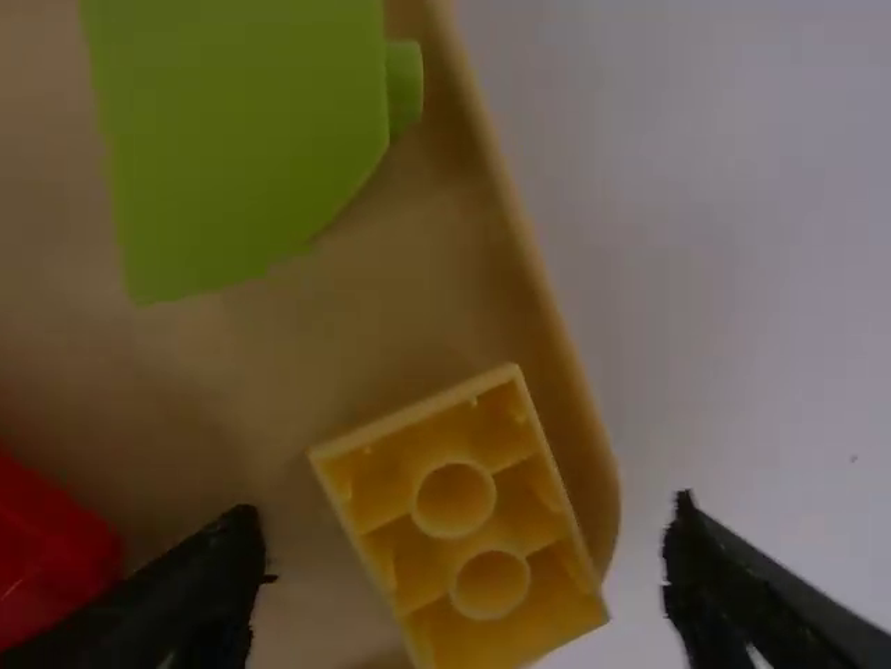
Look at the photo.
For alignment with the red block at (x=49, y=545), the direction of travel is left.
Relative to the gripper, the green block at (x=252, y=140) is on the left.
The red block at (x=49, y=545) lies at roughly 2.9 inches from the camera.
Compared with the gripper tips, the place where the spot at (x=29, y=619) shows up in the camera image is lower.
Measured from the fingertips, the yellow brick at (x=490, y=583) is 0.4 inches away.
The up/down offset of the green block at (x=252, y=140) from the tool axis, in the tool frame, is 2.6 inches up.
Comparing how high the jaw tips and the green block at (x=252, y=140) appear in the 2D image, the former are lower.
